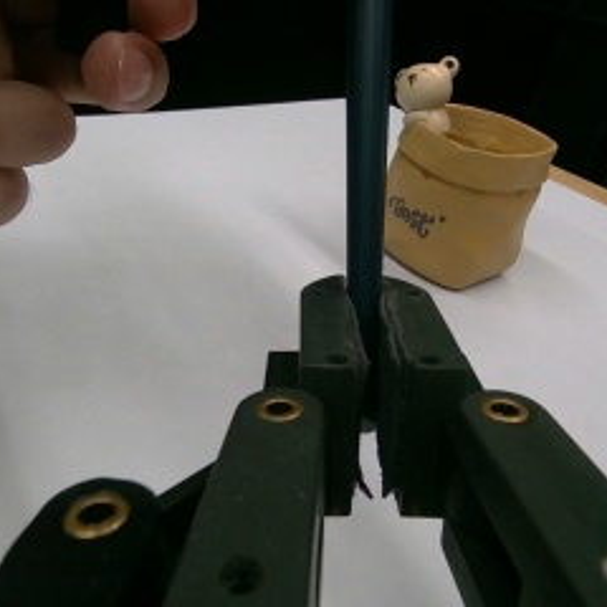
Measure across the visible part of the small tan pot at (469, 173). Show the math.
Actual size ≈ 10.1 cm
Edges: (429, 278), (489, 111)
Size in the image = √((489 - 429)² + (278 - 111)²) = 177 px
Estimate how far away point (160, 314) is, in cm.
24.5
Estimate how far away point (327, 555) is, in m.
0.16
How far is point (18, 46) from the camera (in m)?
0.16
